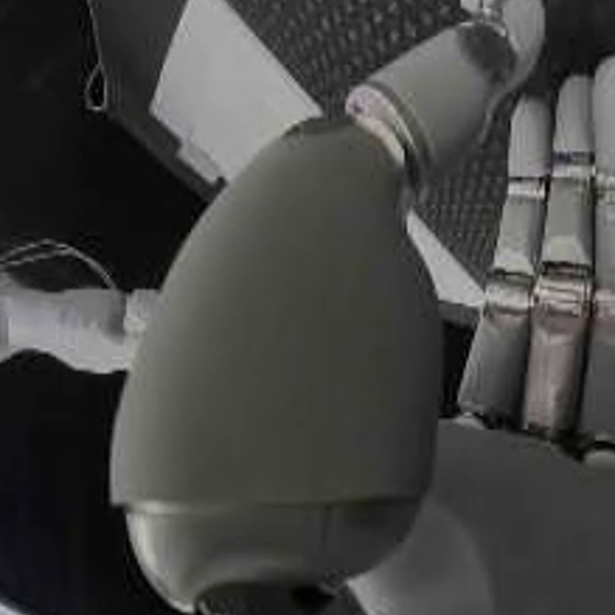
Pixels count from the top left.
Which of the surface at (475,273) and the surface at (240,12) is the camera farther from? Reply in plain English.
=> Given the surface at (475,273) and the surface at (240,12), the farther one from the lens is the surface at (475,273).
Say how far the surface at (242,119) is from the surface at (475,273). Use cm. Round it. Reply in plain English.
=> The straight-line distance between the surface at (242,119) and the surface at (475,273) is 26 cm.
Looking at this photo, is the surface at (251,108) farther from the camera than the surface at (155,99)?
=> no
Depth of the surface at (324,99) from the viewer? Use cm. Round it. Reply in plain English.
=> The surface at (324,99) appears at a camera distance of 24 cm.
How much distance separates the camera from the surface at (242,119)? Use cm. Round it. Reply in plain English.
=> The range from the camera to the surface at (242,119) is 35 cm.
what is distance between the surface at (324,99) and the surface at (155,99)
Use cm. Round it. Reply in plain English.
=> Between the surface at (324,99) and the surface at (155,99), the distance is 35 cm.
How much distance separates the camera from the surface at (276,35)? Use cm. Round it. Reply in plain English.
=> From the viewpoint of this photo, the surface at (276,35) is 21 cm away.
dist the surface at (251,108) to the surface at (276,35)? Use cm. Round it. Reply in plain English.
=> A straight line from the surface at (251,108) to the surface at (276,35) would be 11 cm long.
